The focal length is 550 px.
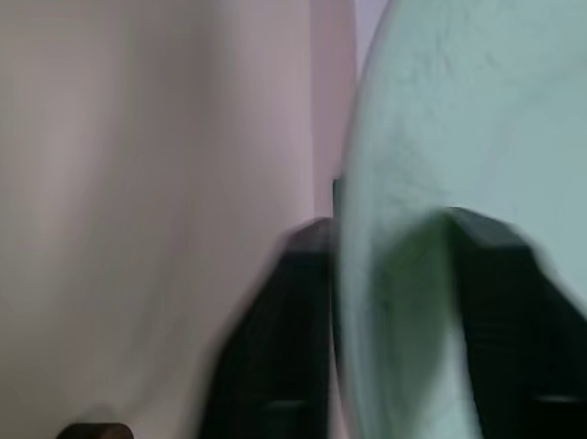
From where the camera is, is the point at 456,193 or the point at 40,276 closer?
the point at 456,193

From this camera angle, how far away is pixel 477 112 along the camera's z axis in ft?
0.35

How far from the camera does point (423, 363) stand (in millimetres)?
90

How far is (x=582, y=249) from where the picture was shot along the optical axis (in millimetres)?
116

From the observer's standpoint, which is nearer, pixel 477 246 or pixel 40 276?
pixel 477 246

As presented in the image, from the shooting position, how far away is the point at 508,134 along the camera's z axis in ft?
0.37

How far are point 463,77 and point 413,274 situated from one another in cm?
4.1

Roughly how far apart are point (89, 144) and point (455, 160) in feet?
0.58

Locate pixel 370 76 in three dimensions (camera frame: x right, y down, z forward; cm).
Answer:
(1.3, -2.3, 8.7)

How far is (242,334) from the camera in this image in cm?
7.0

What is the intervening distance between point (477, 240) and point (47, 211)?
0.587 feet

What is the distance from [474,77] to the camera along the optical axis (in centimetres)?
10.6

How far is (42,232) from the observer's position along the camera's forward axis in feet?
0.68

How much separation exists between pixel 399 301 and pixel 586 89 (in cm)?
7.5

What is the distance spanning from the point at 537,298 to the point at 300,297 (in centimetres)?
3.1

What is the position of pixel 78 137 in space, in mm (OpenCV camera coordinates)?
(-88, -34, 231)

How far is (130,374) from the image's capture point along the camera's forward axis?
24.6 centimetres

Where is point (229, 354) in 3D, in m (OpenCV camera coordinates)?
(-0.008, 0.017, 0.069)

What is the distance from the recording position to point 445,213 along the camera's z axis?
92 millimetres

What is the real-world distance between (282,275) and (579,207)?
7.9 centimetres
